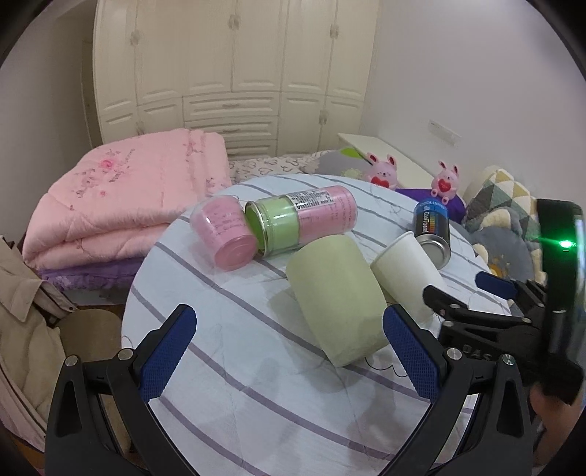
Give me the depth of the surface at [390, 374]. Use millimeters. 172
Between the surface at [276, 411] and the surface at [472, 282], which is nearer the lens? surface at [276, 411]
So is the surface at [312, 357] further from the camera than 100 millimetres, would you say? yep
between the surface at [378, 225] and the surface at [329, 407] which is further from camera surface at [378, 225]
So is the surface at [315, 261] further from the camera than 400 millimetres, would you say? nope
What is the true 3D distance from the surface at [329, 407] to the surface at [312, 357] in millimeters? 51
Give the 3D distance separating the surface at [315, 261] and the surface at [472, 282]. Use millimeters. 278
